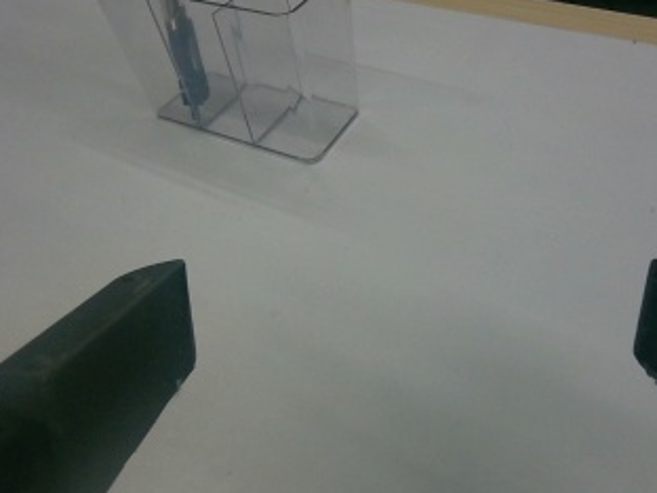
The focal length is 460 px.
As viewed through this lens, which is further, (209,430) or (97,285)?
(97,285)

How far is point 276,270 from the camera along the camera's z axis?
0.726ft

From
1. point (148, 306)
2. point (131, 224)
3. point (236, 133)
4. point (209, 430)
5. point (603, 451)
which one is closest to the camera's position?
point (148, 306)

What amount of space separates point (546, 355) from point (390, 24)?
28.7cm

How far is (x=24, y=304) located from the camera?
0.228m

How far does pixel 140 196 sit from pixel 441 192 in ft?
0.546

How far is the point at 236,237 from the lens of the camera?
23.8 centimetres

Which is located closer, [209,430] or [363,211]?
[209,430]

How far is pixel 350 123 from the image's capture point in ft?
0.937

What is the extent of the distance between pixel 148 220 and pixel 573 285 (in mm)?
215

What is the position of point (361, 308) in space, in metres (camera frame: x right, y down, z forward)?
(0.015, 0.027, 0.202)

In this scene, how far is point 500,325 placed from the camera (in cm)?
18.8

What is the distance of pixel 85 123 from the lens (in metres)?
0.318

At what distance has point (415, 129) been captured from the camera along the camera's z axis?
0.274 metres

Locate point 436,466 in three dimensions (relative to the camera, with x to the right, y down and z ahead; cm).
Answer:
(3.8, 7.8, 15.8)

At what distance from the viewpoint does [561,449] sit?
15.5cm

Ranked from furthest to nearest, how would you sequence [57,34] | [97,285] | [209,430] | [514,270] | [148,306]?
[57,34] > [97,285] > [514,270] > [209,430] > [148,306]

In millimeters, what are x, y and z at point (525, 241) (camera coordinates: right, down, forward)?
(95, -3, 213)

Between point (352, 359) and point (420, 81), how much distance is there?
0.667 ft

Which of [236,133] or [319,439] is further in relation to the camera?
[236,133]

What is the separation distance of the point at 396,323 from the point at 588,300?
0.084 metres

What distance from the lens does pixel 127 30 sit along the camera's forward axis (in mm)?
261

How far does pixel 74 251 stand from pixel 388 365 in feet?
0.561
